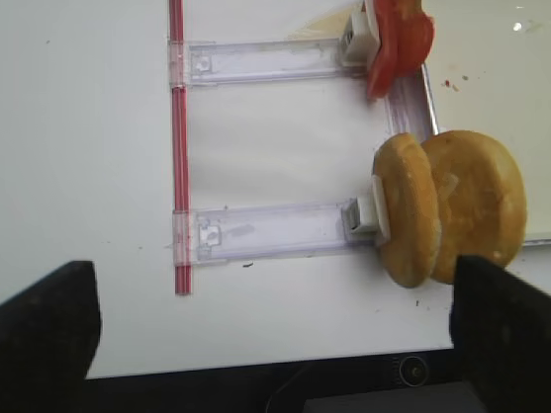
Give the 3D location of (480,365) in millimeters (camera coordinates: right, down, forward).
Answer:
(45, 35, 109)

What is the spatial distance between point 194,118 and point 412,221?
0.606 feet

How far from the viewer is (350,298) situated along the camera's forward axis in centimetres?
33.7

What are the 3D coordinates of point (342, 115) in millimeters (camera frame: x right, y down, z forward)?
(52, -70, 368)

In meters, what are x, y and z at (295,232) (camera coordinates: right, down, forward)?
(0.014, 0.018, 0.344)

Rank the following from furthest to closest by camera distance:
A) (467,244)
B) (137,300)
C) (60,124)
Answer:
(60,124) → (137,300) → (467,244)

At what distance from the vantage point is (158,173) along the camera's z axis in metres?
0.351

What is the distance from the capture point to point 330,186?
354 mm

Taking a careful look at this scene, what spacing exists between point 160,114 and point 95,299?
262mm

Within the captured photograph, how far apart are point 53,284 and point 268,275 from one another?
241 mm

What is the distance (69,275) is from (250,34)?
12.43 inches

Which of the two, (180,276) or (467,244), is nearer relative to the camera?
(467,244)

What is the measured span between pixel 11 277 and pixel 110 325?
0.246 feet

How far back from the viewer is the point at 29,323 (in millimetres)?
90

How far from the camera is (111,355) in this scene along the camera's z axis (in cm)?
32.2

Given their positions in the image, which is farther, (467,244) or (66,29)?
(66,29)

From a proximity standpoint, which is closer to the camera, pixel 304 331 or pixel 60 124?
pixel 304 331

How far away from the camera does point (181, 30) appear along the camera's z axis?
38.0 cm

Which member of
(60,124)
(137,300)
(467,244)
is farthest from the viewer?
(60,124)

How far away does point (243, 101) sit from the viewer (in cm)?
36.7

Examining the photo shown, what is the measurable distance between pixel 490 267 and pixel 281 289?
234mm

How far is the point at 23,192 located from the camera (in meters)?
0.344

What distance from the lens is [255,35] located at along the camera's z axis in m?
0.382
